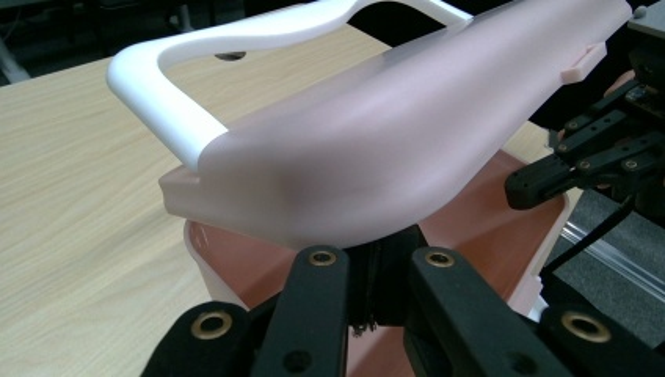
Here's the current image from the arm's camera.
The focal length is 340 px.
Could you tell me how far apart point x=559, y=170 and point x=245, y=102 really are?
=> About 372 mm.
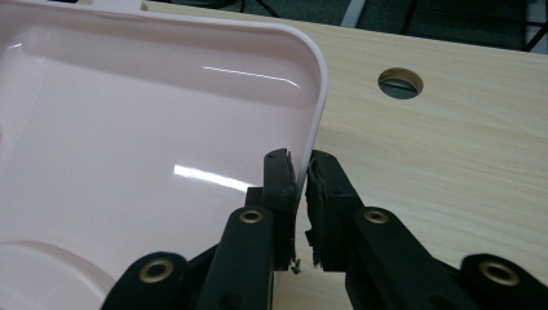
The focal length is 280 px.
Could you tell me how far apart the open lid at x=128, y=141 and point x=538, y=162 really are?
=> About 355 mm.
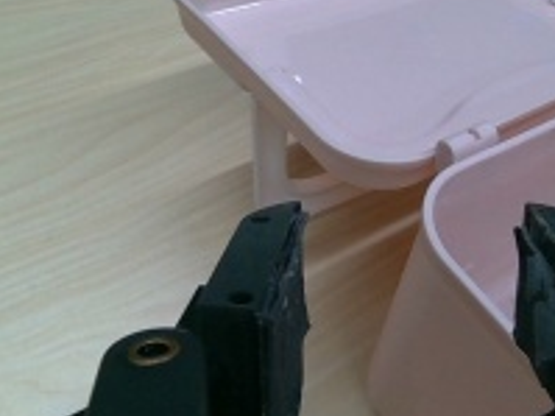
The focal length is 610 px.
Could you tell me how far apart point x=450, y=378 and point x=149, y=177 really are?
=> About 205 mm.
